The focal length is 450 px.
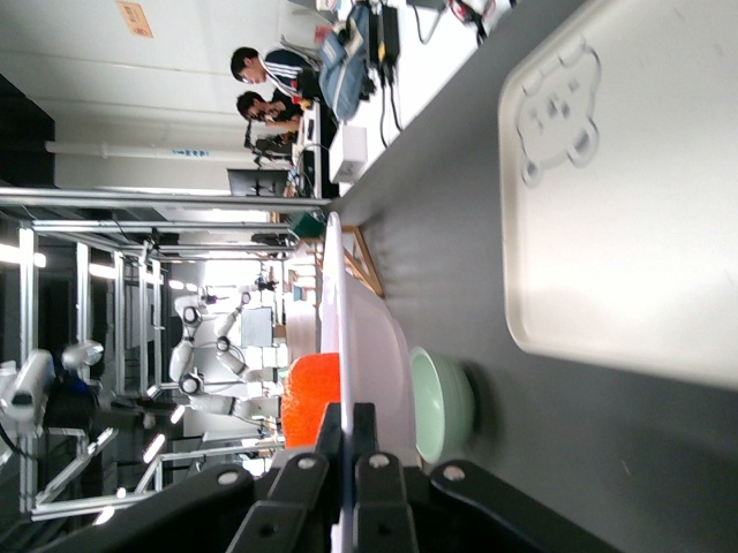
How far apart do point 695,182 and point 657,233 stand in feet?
0.12

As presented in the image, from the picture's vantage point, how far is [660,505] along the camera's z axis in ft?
0.95

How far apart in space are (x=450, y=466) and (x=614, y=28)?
349mm

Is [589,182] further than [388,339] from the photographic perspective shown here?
Yes

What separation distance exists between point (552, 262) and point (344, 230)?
2.821ft

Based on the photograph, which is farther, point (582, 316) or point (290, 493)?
point (582, 316)

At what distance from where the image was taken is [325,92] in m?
1.22

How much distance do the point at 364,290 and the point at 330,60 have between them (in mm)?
1084

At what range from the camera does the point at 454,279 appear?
1.948 ft

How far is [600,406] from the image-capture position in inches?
13.35

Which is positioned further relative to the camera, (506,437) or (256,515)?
(506,437)

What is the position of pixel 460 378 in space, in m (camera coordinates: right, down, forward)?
(0.103, 0.118, 0.522)

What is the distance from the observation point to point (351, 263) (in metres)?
1.05

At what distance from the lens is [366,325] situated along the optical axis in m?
0.18

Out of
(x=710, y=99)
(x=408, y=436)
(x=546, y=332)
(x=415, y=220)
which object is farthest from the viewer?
(x=415, y=220)

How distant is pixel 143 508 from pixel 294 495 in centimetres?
3.4

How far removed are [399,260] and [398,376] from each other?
649mm

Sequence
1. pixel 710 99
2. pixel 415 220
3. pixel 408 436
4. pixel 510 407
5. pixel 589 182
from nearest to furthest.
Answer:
pixel 408 436 < pixel 710 99 < pixel 589 182 < pixel 510 407 < pixel 415 220

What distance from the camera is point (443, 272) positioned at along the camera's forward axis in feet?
2.07

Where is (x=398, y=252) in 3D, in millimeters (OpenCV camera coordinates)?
(48, -47, 831)

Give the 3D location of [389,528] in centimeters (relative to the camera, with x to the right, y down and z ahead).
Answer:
(0.3, 4.9, 8.7)

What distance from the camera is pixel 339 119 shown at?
1.24 metres

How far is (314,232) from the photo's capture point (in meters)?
1.14
